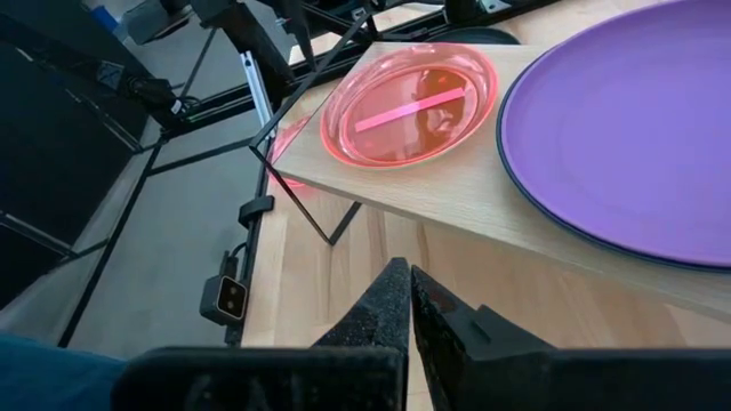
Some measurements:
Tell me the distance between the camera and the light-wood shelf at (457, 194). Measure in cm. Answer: 25.7
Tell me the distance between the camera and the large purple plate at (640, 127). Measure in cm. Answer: 22.0
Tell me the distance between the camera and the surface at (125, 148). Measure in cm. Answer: 262.7
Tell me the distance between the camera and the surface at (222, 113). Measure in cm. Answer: 73.5
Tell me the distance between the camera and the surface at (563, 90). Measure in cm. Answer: 25.2
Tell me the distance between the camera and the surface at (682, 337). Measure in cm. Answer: 28.2
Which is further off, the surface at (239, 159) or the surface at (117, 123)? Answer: surface at (117, 123)
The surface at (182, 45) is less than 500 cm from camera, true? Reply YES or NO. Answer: YES.
